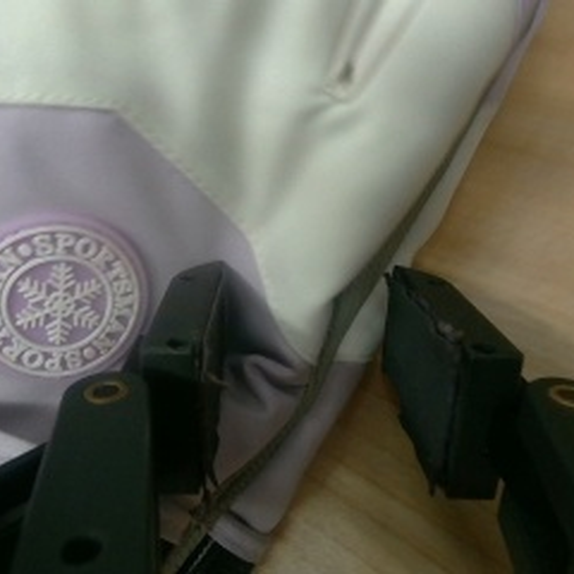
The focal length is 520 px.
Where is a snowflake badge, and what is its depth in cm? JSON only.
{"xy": [58, 295], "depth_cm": 9.3}
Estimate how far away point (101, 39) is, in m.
0.093
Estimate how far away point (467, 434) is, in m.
0.073
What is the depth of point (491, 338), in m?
0.073
